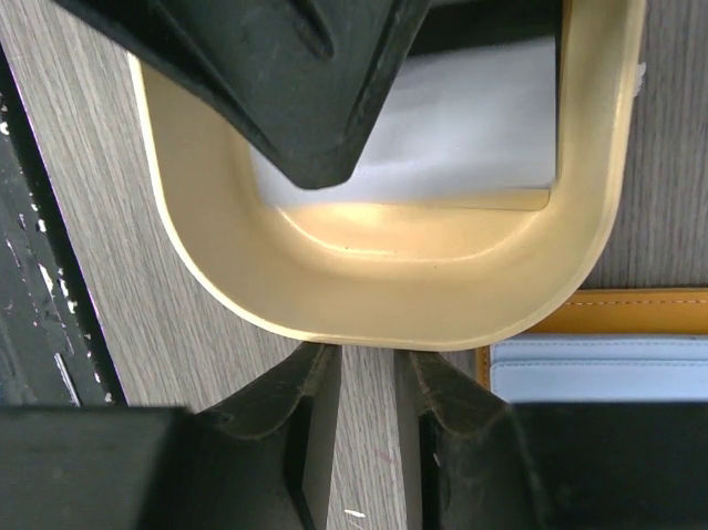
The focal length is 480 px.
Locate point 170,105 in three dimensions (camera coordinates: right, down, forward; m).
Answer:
(-0.043, -0.037, 0.114)

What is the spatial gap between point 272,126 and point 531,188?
7.5cm

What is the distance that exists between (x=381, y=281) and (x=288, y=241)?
3.1cm

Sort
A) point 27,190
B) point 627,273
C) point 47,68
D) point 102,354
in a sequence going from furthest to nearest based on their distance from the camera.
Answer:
point 102,354 > point 27,190 > point 47,68 > point 627,273

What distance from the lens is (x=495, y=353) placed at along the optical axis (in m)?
0.14

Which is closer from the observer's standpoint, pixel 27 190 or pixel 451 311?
pixel 451 311

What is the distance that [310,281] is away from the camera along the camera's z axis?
0.460 feet

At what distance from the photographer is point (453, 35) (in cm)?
11.9

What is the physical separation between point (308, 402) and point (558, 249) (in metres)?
0.07

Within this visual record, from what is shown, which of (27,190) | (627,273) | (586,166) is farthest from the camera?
(27,190)

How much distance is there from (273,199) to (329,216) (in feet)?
0.06

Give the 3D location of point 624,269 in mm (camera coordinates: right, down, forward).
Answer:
(78, 1, 134)

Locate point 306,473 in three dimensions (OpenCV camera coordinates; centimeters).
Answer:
(-0.8, 3.3, 7.6)

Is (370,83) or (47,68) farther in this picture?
(47,68)

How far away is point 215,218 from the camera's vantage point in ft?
0.43

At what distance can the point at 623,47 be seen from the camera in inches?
3.16

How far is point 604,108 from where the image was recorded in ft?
0.30

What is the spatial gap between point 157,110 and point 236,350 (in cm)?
9.9

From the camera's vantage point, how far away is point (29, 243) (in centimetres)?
19.2

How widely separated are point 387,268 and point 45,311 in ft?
0.49

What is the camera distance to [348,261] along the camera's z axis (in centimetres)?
14.7

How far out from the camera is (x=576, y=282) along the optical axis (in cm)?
9.6

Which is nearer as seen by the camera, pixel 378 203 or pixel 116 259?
pixel 378 203
